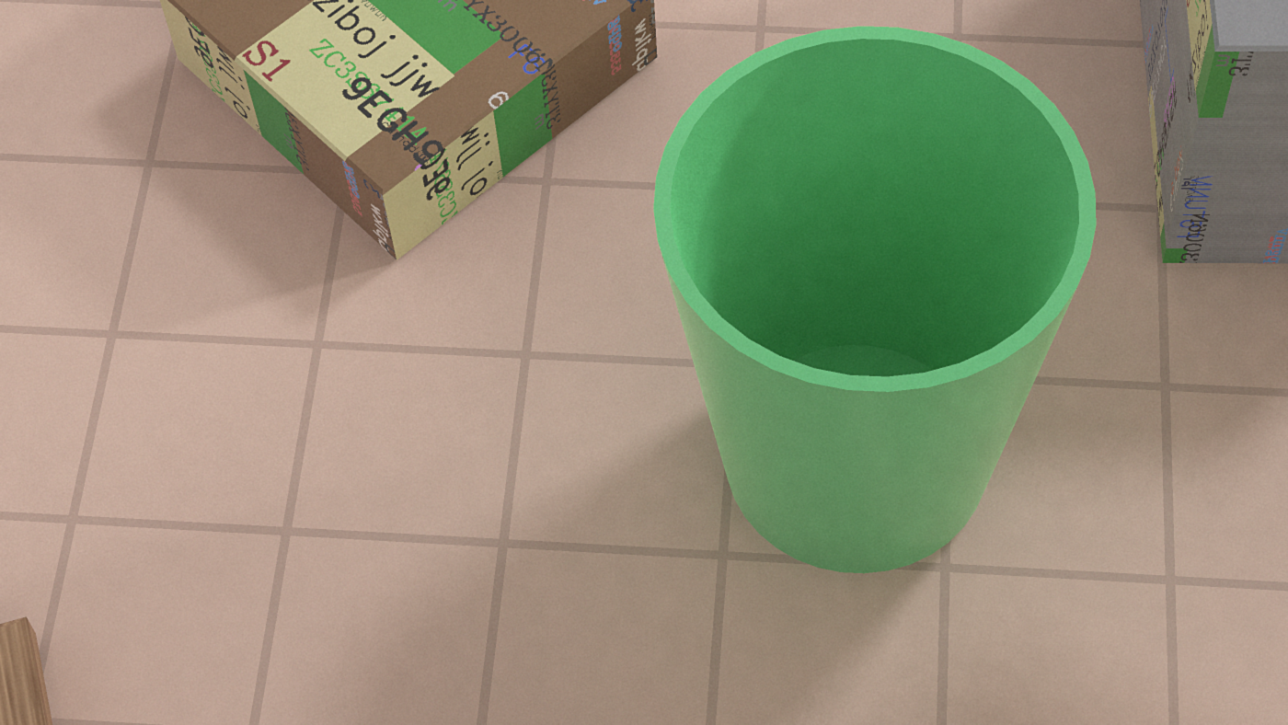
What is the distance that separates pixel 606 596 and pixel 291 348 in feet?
0.304

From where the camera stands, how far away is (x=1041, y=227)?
488 mm

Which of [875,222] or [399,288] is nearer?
[875,222]

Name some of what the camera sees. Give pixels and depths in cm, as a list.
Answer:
- cup (869, 270): 53.7 cm

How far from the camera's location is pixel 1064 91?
23.38 inches

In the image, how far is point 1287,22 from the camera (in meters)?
0.505

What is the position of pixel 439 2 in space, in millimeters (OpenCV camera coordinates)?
(-46, -81, 580)

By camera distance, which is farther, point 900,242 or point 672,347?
point 672,347

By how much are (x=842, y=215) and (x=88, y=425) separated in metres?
0.169

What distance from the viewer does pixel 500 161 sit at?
58.1 centimetres

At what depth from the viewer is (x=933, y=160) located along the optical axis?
506mm

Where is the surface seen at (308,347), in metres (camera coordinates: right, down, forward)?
(-0.073, -0.003, 0.566)

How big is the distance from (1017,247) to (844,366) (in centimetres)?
6.5

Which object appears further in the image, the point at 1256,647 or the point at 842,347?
the point at 842,347

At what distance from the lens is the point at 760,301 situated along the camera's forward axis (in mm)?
532

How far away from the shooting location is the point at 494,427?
21.82 inches

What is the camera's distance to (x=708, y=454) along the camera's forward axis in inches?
21.61

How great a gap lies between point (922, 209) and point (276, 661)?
0.160 m
